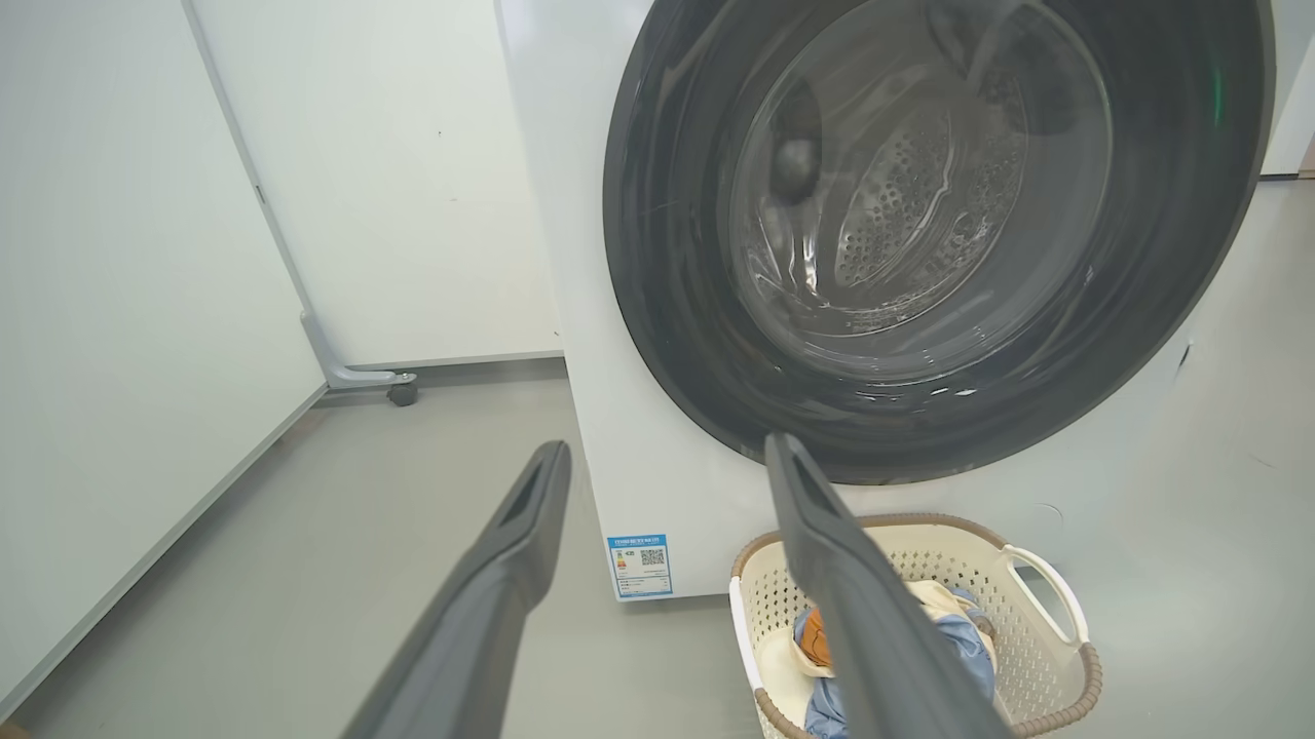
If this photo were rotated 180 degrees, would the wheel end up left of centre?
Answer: No
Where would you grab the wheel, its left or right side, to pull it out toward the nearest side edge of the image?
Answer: Left
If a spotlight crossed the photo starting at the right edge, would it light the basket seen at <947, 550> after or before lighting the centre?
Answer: Before
